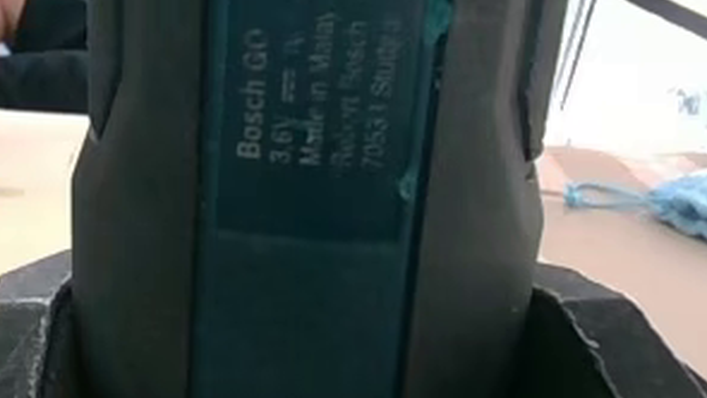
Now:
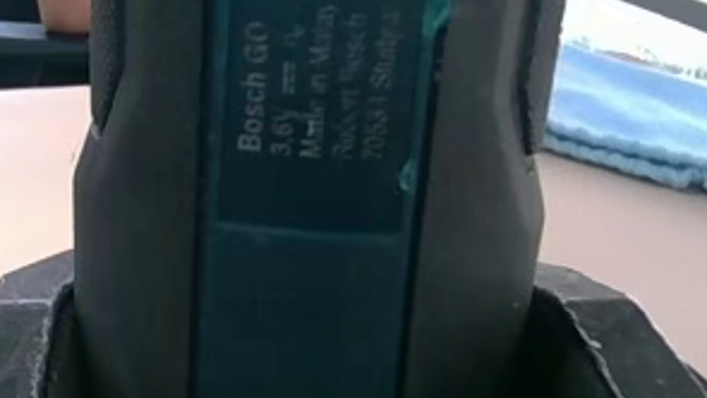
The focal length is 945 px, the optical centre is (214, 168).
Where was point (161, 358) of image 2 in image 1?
on the gripper
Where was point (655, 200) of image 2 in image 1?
out of view
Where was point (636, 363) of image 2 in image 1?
on the gripper
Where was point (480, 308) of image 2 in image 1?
on the gripper
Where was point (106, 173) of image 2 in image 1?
on the gripper
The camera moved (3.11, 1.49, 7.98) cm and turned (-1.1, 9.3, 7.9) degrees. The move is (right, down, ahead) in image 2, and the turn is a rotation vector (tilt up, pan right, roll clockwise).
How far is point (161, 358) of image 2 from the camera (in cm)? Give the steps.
Same point in image 1: it moves with the camera, so can't triangulate
Depth by eye ≈ 6.9 cm
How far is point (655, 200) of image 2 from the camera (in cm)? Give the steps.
Same point in image 1: out of view, so can't triangulate
Depth by eye ≈ 62.7 cm
